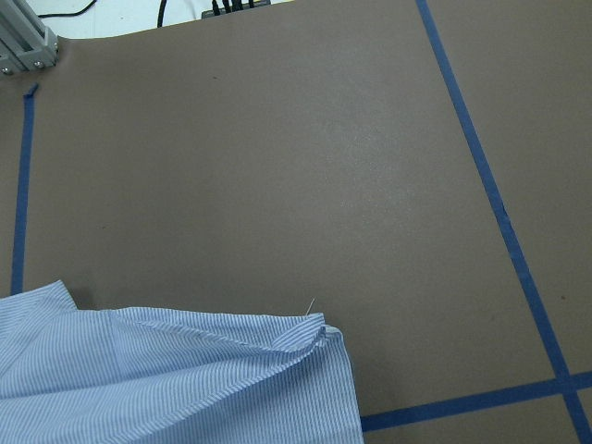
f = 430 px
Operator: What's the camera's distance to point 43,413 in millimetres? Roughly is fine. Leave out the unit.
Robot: 304
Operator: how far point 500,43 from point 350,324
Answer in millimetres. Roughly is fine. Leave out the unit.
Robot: 299
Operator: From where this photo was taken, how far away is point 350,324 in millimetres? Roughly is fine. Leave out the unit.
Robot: 318
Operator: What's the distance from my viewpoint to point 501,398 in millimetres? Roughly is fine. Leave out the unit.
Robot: 292
